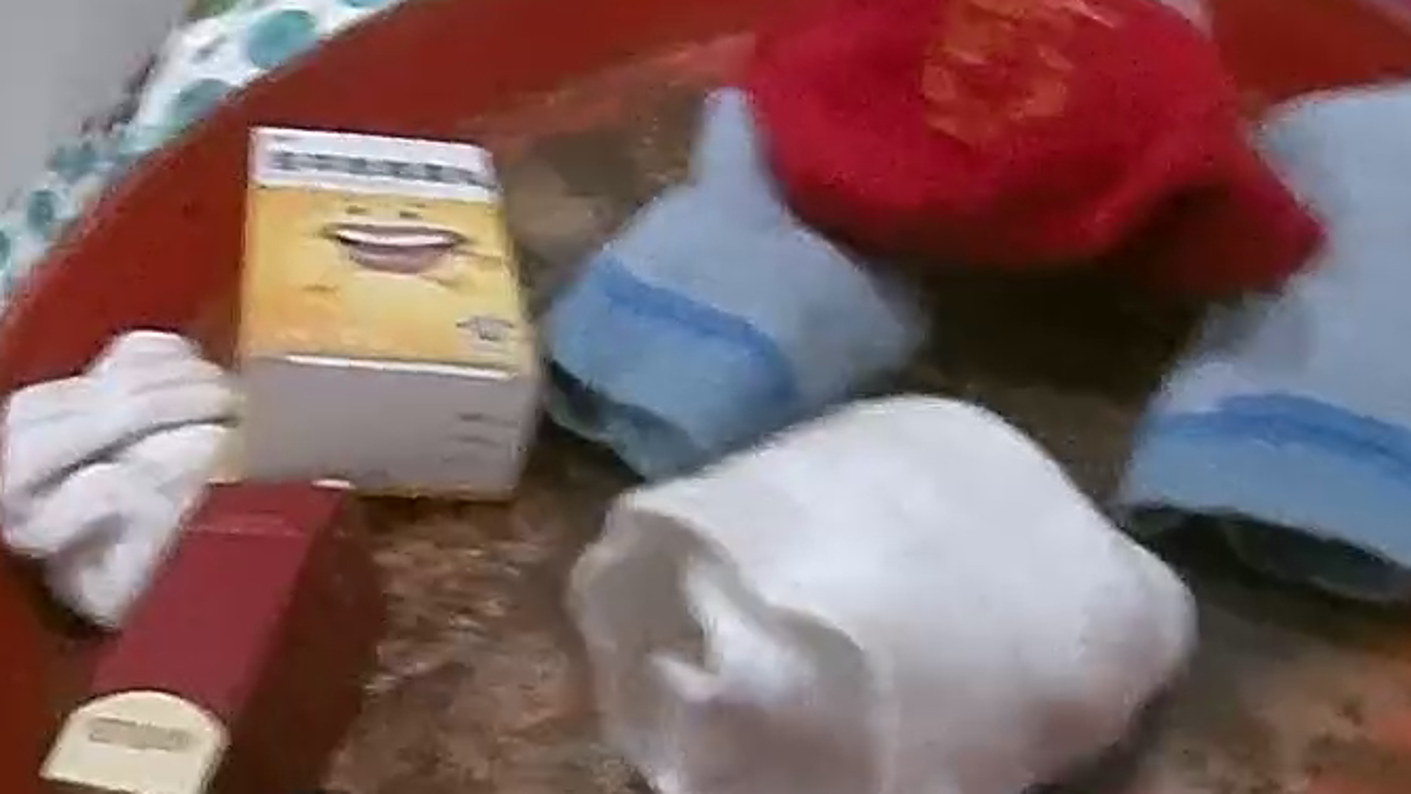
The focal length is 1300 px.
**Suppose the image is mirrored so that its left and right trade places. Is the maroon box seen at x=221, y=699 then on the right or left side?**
Right

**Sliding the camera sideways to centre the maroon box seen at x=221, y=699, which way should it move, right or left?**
Left

